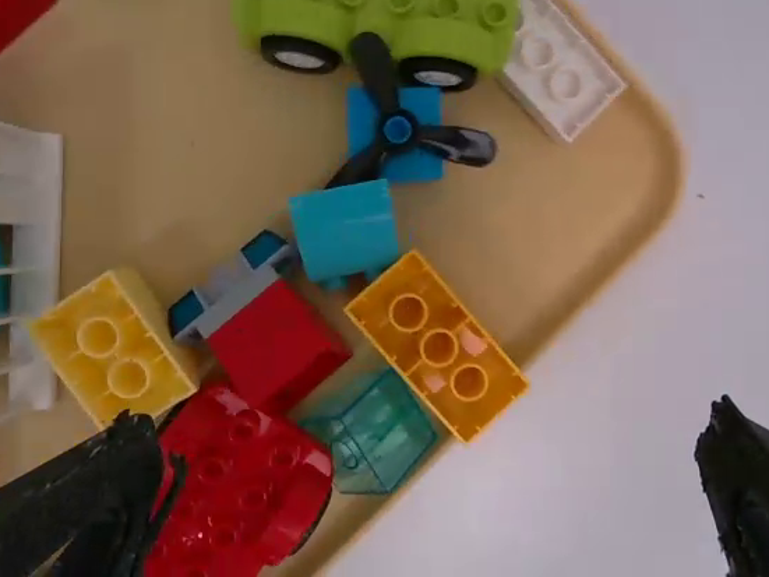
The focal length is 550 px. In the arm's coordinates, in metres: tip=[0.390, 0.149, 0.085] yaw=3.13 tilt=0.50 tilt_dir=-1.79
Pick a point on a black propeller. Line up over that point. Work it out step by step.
Black propeller: pixel (397, 129)
Where the gripper would land: (392, 358)
Gap right in the picture ≈ 0.001 m
Gap up in the picture ≈ 0.076 m
Picture right, in the arm's axes = (cos(yaw), sin(yaw)) = (cos(3.13), sin(3.13)) = (-1.000, 0.012)
Picture up, in the arm's axes = (-sin(yaw), cos(yaw)) = (-0.012, -1.000)
Move = gap right * picture right + gap up * picture up = 0.001 * (-1.000, 0.012) + 0.076 * (-0.012, -1.000) = (-0.002, -0.076) m
Goal = tip + move = (0.390, 0.149) + (-0.002, -0.076) = (0.388, 0.073) m
Length of the move = sqrt((-0.002)^2 + (-0.076)^2) = 0.076 m
Already lined up (within 0.02 m)? 0.076 >= 0.02, so no
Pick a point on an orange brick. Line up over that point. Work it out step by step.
Orange brick: pixel (438, 344)
Where the gripper would land: (392, 358)
Gap right in the picture ≈ 0.017 m
Gap up in the picture ≈ 0.004 m
Picture right, in the arm's axes = (cos(yaw), sin(yaw)) = (cos(3.13), sin(3.13)) = (-1.000, 0.012)
Picture up, in the arm's axes = (-sin(yaw), cos(yaw)) = (-0.012, -1.000)
Move = gap right * picture right + gap up * picture up = 0.017 * (-1.000, 0.012) + 0.004 * (-0.012, -1.000) = (-0.017, -0.004) m
Goal = tip + move = (0.390, 0.149) + (-0.017, -0.004) = (0.373, 0.145) m
Length of the move = sqrt((-0.017)^2 + (-0.004)^2) = 0.017 m
Already lined up (within 0.02 m)? 0.017 < 0.02, so yes
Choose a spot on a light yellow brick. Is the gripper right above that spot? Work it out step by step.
Light yellow brick: pixel (112, 351)
Where the gripper would land: (392, 358)
Gap right in the picture ≈ -0.090 m
Gap up in the picture ≈ 0.004 m
Picture right, in the arm's axes = (cos(yaw), sin(yaw)) = (cos(3.13), sin(3.13)) = (-1.000, 0.012)
Picture up, in the arm's axes = (-sin(yaw), cos(yaw)) = (-0.012, -1.000)
Move = gap right * picture right + gap up * picture up = -0.090 * (-1.000, 0.012) + 0.004 * (-0.012, -1.000) = (0.090, -0.005) m
Goal = tip + move = (0.390, 0.149) + (0.090, -0.005) = (0.480, 0.144) m
Length of the move = sqrt(0.090^2 + (-0.005)^2) = 0.090 m
Lined up (within 0.02 m)? 0.090 >= 0.02, so no
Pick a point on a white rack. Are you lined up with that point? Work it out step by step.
White rack: pixel (41, 264)
Where the gripper would land: (392, 358)
Gap right in the picture ≈ -0.121 m
Gap up in the picture ≈ 0.032 m
Picture right, in the arm's axes = (cos(yaw), sin(yaw)) = (cos(3.13), sin(3.13)) = (-1.000, 0.012)
Picture up, in the arm's axes = (-sin(yaw), cos(yaw)) = (-0.012, -1.000)
Move = gap right * picture right + gap up * picture up = -0.121 * (-1.000, 0.012) + 0.032 * (-0.012, -1.000) = (0.121, -0.033) m
Goal = tip + move = (0.390, 0.149) + (0.121, -0.033) = (0.511, 0.116) m
Length of the move = sqrt(0.121^2 + (-0.033)^2) = 0.125 m
Lined up (within 0.02 m)? 0.125 >= 0.02, so no
